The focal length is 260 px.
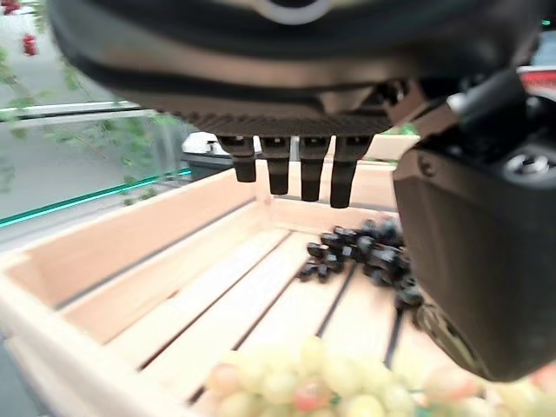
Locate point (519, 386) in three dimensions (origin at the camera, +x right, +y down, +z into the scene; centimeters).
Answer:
(13.9, 10.1, 15.7)

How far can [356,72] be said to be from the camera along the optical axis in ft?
0.18

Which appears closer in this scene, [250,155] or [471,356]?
[471,356]

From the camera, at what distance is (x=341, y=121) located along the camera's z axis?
0.231ft

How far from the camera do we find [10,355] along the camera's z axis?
0.21 m

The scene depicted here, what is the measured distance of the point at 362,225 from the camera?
36.5cm

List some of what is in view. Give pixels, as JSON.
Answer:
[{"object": "green grapes", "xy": [330, 382]}, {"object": "black grapes", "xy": [365, 248]}]

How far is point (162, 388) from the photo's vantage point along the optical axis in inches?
7.98

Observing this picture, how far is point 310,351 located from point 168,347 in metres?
0.14

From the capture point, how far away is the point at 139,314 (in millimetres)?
280

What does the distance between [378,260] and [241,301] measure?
0.534 ft

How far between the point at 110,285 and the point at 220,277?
0.12 metres

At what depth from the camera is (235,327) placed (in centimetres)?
26.5

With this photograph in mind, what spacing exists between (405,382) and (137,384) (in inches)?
5.58

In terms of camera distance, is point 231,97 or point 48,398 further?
point 48,398

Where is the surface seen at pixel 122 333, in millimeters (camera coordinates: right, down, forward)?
(-164, 113, 260)

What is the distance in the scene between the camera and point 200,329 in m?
0.26

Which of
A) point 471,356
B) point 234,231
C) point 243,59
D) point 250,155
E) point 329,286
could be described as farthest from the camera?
point 234,231
